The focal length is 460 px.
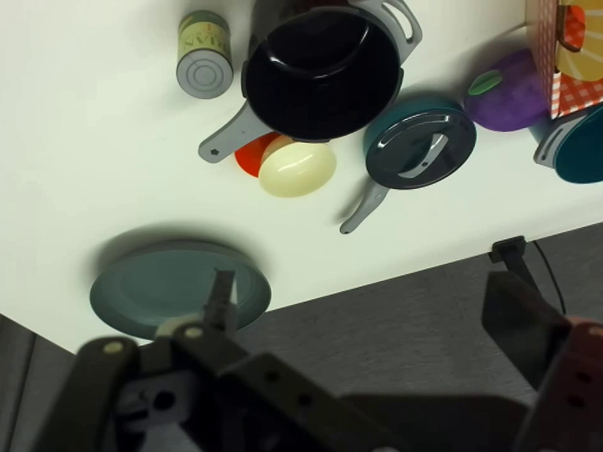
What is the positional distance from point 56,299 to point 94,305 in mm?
86

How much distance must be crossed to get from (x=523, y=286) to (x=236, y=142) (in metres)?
0.291

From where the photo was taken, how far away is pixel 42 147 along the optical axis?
1.458ft

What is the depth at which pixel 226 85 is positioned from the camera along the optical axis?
0.360 m

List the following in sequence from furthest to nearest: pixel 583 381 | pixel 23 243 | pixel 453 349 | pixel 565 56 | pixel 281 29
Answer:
pixel 453 349
pixel 23 243
pixel 281 29
pixel 565 56
pixel 583 381

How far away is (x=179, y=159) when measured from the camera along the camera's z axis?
48.3 centimetres

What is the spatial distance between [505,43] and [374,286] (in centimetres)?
88.6

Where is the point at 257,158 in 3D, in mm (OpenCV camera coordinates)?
(-45, -69, 466)

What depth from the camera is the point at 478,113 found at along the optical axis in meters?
0.444

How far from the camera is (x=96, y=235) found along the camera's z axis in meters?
0.560

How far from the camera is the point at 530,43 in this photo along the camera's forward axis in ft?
1.381

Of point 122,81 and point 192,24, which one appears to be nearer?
point 192,24

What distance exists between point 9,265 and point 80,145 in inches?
9.81

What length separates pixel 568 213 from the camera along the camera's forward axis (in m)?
0.672

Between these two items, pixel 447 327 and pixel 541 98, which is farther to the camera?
pixel 447 327

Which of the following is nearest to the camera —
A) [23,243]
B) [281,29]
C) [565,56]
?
[565,56]

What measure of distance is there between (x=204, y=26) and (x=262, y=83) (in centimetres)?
6.1

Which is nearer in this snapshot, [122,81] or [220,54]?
[220,54]

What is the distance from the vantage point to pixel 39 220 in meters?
0.525

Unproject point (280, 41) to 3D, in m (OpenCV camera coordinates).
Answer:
(-0.018, -0.156, 0.388)

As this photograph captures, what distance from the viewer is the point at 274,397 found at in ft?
0.280

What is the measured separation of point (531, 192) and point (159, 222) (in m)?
0.478

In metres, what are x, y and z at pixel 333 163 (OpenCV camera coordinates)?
(0.033, -0.065, 0.479)
